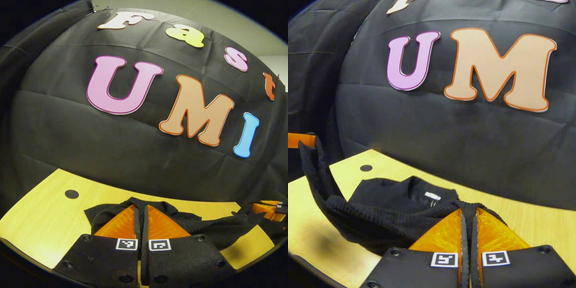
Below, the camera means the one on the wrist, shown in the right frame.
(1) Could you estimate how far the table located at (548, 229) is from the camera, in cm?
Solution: 32.9 centimeters.
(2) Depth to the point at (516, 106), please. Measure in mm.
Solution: 469 millimeters.
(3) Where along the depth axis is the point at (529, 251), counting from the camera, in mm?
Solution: 54 millimeters.
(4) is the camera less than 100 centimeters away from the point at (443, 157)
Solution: Yes.
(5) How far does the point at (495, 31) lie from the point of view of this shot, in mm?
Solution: 426 millimeters.
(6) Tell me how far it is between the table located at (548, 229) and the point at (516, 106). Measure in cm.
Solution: 47.4 centimeters.
